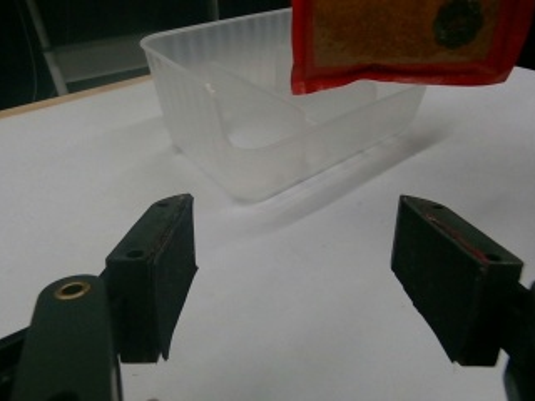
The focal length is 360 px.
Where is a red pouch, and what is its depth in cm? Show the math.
Pixel: (442, 42)
Edge pixels: (293, 46), (520, 46)
Apparent size = 520 - 293 = 227 px
Actual size: about 14.8 cm
Depth = focal length * actual size / apparent size = 360 * 14.8 / 227 = 23.5 cm
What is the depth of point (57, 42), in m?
1.47
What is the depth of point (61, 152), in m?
0.33
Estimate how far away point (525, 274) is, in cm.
22.1
